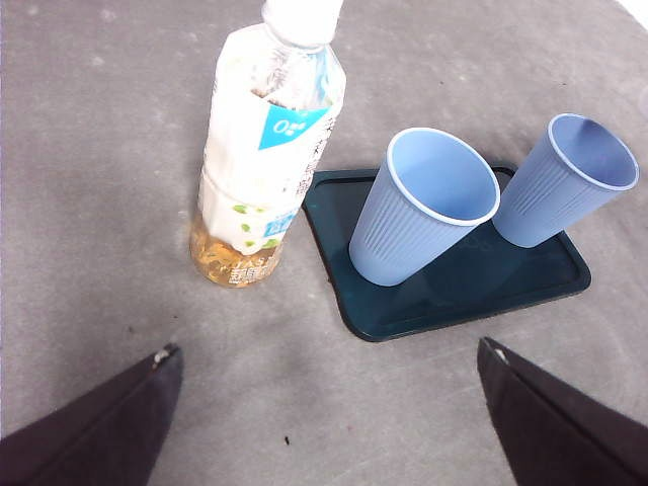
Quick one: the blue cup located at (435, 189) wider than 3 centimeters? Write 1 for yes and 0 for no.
1
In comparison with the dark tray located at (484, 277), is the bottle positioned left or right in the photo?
Left
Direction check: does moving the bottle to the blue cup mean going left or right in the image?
Right
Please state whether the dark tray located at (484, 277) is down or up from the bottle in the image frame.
Down
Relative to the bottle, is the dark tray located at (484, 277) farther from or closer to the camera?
Farther
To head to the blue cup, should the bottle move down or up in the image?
Down
